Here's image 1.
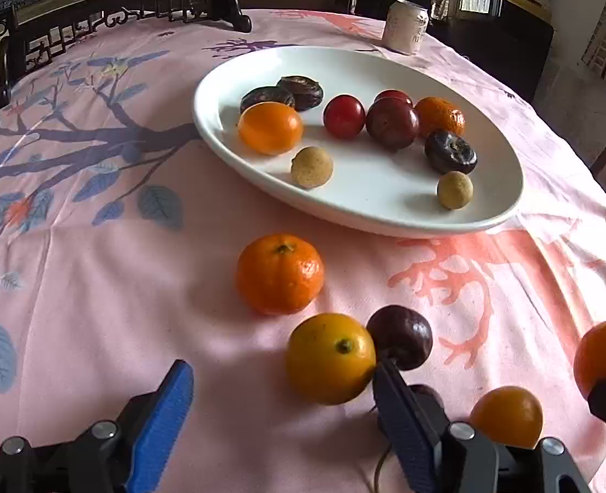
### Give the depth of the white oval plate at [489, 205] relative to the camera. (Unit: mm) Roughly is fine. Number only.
202

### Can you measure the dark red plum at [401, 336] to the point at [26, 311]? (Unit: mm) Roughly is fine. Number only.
182

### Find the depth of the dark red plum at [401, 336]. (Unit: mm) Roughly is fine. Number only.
129

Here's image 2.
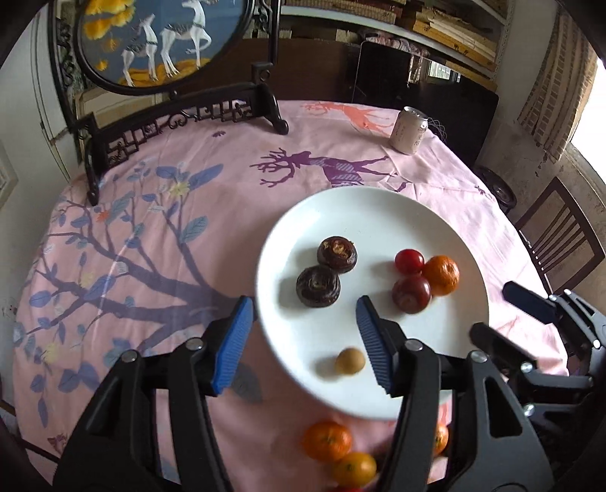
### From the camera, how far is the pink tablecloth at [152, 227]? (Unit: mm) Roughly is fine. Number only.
250

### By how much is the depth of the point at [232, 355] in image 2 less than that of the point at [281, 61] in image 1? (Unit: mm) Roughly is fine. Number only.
203

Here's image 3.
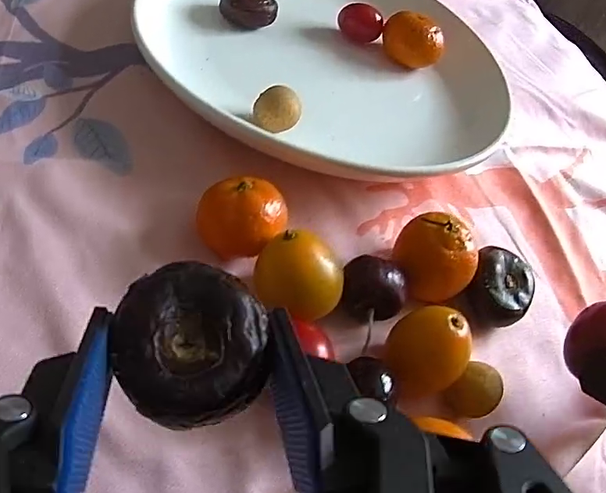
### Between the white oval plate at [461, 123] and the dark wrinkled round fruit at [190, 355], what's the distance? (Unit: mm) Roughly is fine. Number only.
252

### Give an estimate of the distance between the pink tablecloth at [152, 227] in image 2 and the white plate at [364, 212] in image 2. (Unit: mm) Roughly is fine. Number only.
268

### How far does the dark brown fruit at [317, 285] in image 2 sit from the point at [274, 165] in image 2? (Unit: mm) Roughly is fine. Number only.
212

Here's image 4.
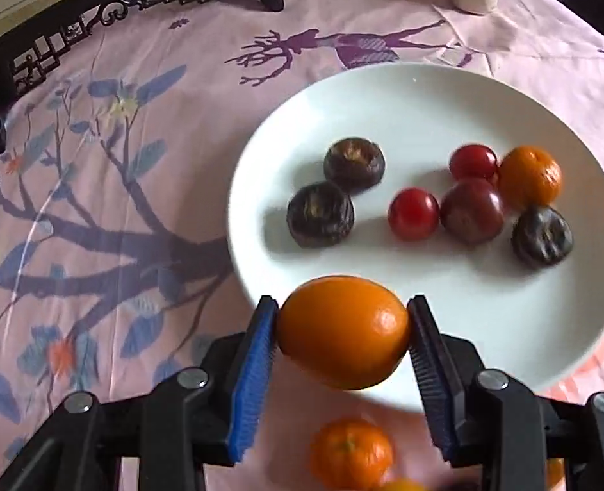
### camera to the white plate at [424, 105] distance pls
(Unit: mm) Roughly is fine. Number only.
282

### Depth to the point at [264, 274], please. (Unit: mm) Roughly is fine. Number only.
211

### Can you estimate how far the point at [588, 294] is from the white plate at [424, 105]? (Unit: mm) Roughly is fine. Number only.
186

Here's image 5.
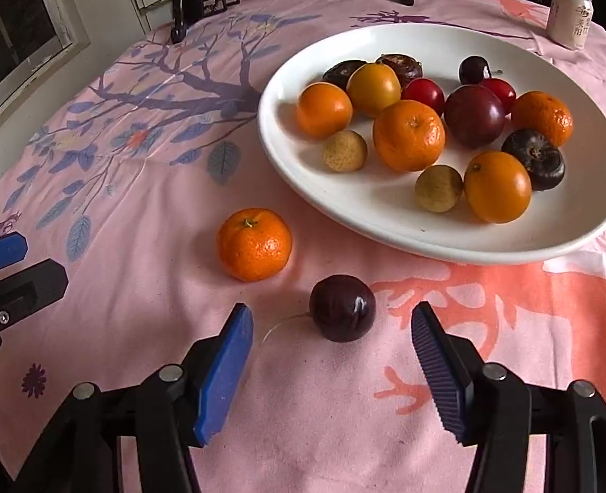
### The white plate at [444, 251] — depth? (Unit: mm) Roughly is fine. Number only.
118

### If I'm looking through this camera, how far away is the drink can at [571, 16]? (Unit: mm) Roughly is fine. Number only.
232

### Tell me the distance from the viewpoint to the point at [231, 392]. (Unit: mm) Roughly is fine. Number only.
95

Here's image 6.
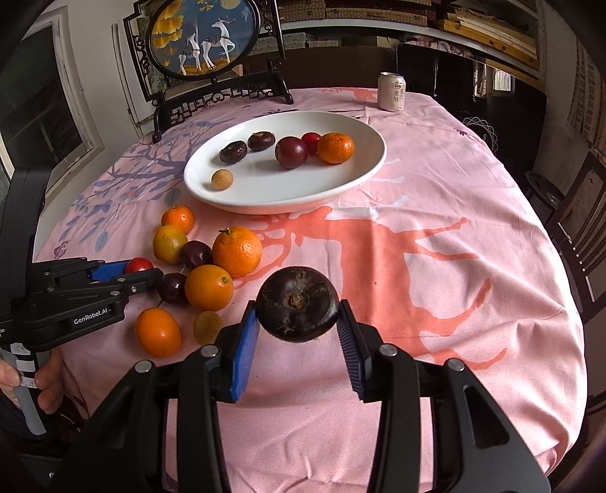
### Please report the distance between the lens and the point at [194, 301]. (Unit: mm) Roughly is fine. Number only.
151

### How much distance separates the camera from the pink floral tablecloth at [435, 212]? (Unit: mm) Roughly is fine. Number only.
208

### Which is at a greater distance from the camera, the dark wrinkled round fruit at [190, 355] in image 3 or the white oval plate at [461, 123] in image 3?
white oval plate

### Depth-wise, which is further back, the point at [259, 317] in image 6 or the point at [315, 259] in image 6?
point at [315, 259] in image 6

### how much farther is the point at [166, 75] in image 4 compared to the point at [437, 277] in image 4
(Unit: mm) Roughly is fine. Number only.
128

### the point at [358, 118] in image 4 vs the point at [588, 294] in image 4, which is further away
point at [358, 118] in image 4

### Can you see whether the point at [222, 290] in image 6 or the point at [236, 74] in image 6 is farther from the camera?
point at [236, 74] in image 6

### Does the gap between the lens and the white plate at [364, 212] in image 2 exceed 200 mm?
Yes.

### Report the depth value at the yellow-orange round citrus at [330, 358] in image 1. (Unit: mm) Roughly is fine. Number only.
110

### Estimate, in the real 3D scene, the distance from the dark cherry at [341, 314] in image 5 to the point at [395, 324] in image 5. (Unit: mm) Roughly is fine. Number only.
33

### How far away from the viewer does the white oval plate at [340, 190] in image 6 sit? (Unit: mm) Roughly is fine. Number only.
193

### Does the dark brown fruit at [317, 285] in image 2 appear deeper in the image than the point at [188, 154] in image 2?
No.

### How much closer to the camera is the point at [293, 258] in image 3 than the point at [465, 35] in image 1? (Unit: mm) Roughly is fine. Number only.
1531

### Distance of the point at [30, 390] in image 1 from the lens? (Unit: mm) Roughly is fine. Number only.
104

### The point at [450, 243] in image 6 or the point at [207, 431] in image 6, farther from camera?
point at [450, 243] in image 6

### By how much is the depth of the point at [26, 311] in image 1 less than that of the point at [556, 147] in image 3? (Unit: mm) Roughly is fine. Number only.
204

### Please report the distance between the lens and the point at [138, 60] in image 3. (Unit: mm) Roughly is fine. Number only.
263

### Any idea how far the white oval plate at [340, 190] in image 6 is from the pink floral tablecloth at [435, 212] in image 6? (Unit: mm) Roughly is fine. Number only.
106

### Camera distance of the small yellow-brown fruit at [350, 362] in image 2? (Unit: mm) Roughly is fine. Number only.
161

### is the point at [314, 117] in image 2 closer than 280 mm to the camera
No.

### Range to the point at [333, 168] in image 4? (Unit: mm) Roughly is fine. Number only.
244

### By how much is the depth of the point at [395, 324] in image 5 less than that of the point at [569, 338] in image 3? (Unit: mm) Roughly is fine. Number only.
48

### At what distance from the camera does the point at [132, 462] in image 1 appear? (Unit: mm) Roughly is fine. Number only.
58

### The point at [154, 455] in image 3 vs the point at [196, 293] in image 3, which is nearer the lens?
point at [196, 293] in image 3

